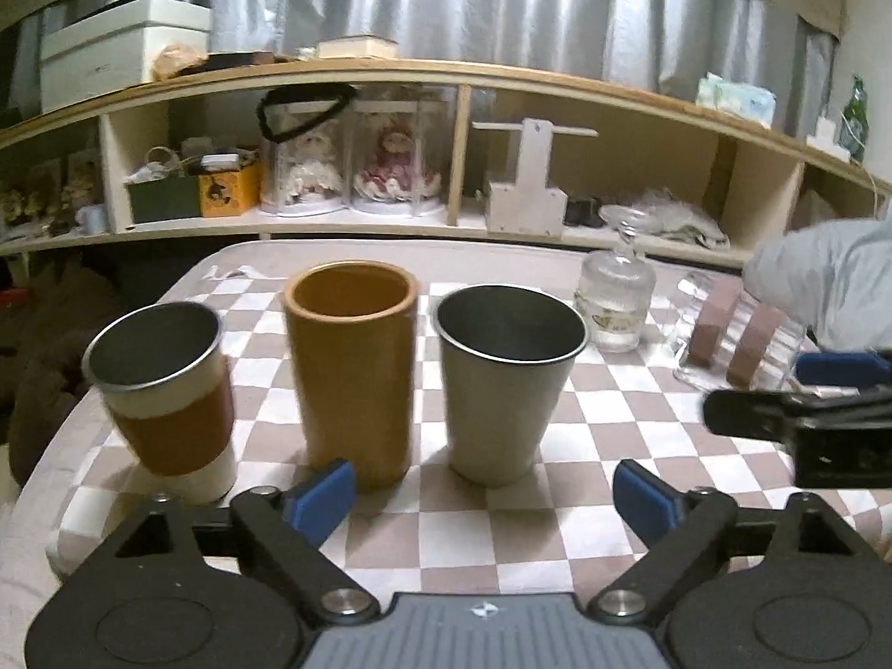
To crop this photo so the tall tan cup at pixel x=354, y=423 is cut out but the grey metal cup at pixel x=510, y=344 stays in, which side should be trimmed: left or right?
left
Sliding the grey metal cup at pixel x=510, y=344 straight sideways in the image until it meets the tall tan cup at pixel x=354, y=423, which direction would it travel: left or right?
left
